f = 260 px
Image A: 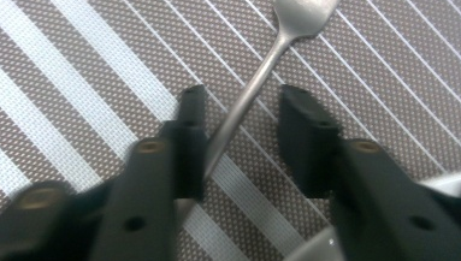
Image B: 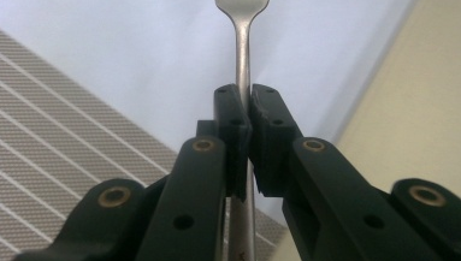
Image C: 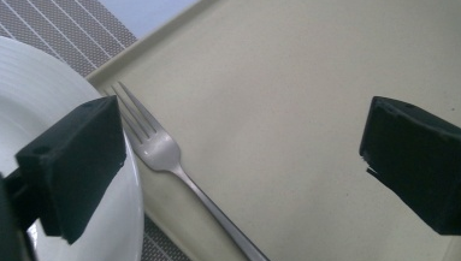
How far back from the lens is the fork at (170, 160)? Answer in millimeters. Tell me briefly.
The scene depth at the fork at (170, 160) is 170 millimetres.
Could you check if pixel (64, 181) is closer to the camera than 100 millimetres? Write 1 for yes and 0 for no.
1
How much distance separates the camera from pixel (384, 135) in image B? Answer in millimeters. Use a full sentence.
The scene depth at pixel (384, 135) in image B is 169 millimetres.
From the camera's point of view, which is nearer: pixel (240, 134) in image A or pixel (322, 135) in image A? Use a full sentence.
Of pixel (240, 134) in image A and pixel (322, 135) in image A, the one in front from the camera's view is pixel (322, 135) in image A.
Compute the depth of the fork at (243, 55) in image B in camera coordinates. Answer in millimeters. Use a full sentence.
From where the picture was taken, the fork at (243, 55) in image B is about 124 millimetres away.
